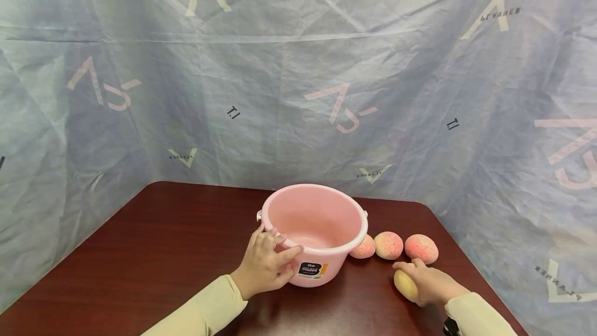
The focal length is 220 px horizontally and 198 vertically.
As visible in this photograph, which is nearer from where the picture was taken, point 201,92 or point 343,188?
point 201,92

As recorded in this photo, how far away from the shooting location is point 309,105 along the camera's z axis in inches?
22.46

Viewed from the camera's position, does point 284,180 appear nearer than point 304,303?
No

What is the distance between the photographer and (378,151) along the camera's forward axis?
683mm

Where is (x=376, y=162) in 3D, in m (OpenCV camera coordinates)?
(0.254, -0.018, 0.710)

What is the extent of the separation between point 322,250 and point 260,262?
0.10m

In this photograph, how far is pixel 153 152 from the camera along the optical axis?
0.72 metres

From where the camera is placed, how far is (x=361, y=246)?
52.7cm

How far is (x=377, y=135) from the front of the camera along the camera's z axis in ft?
2.09

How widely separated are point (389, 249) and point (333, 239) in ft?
0.46

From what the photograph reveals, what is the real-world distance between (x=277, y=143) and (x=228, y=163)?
186 millimetres

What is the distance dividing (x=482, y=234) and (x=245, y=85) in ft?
2.48

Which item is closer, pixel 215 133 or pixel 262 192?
pixel 215 133

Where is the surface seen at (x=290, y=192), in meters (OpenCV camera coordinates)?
(-0.017, 0.064, 0.527)

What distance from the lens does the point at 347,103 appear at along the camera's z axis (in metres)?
0.56

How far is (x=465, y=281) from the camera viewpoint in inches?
21.42

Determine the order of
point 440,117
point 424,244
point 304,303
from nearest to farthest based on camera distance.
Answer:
point 304,303, point 424,244, point 440,117

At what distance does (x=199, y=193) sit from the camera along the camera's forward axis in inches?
30.73

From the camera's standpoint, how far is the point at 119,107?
0.59 meters

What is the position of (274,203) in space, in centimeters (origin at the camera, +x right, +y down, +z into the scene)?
(-5.6, 9.6, 53.7)

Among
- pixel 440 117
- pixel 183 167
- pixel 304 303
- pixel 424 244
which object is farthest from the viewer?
pixel 183 167

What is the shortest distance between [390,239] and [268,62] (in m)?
0.56

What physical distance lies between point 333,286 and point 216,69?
632 millimetres
